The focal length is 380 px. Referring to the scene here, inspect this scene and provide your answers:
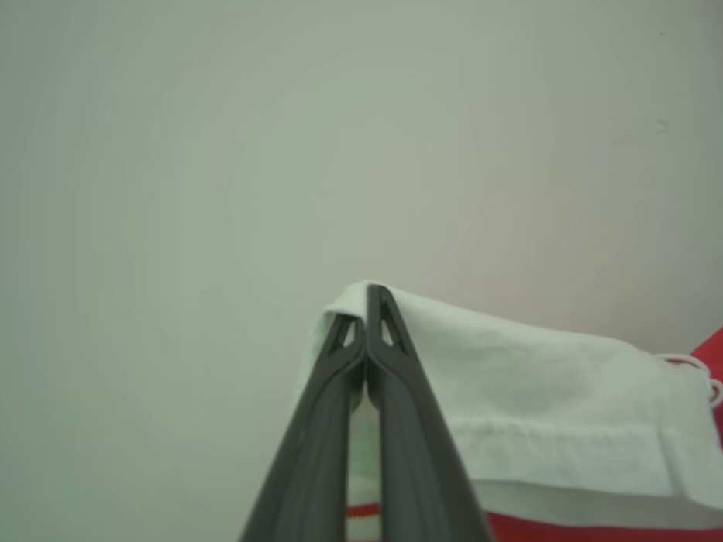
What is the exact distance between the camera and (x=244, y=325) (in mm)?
343

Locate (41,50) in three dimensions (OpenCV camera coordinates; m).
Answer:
(-0.266, -0.184, 0.303)

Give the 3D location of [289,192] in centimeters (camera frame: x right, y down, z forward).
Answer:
(-6.7, -7.3, 35.2)

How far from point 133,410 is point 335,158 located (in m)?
0.28

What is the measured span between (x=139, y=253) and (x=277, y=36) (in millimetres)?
233

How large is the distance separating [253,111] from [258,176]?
2.32 inches

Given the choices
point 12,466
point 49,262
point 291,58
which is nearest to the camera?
point 12,466

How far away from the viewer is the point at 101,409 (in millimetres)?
278

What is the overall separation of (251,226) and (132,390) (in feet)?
0.56

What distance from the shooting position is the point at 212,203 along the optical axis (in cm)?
33.7

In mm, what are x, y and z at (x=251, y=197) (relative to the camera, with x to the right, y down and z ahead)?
(-100, -68, 344)

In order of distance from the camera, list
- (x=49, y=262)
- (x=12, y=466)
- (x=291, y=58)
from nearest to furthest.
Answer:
(x=12, y=466)
(x=49, y=262)
(x=291, y=58)

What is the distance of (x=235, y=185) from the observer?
0.34 m

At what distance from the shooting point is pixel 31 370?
0.27m

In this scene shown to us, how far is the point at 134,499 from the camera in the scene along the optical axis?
273mm

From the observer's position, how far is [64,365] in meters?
0.28

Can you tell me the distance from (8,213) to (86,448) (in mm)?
200

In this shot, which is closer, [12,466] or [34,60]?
[12,466]

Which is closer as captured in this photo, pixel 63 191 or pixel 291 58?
pixel 63 191

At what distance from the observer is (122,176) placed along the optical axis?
0.32 metres

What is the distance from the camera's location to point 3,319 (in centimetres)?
27.9

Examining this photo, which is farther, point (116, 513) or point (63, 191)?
point (63, 191)

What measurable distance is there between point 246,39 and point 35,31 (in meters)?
0.17
